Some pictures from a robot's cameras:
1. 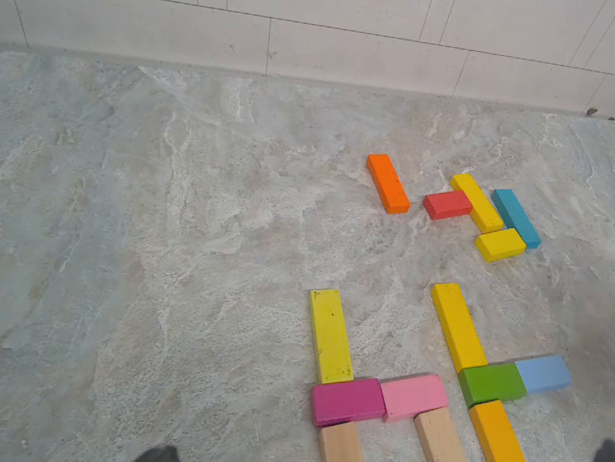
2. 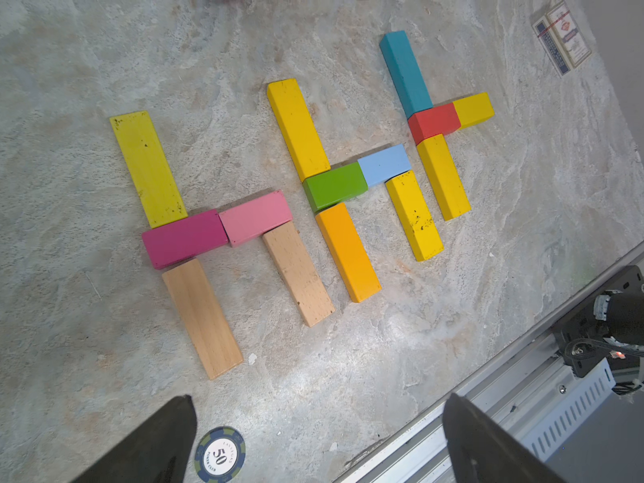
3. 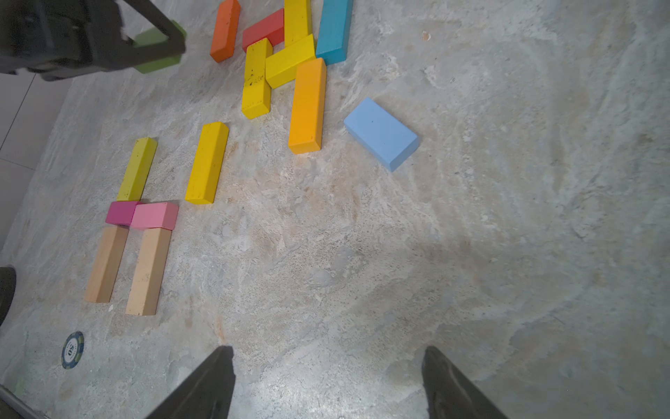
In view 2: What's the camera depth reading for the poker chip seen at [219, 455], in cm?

21.2 cm

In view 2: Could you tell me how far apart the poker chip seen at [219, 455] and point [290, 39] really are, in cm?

36.7 cm

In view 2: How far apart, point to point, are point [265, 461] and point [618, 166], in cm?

66.1 cm

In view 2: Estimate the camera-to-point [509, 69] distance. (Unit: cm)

39.5 cm

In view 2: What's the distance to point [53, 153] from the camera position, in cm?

20.6 cm

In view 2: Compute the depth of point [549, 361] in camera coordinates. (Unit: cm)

32.9 cm

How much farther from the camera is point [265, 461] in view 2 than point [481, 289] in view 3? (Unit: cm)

7.1 cm

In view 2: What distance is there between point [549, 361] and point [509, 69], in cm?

37.3 cm

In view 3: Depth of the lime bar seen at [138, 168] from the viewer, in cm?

32.3 cm

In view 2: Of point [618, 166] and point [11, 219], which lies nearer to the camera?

Point [11, 219]

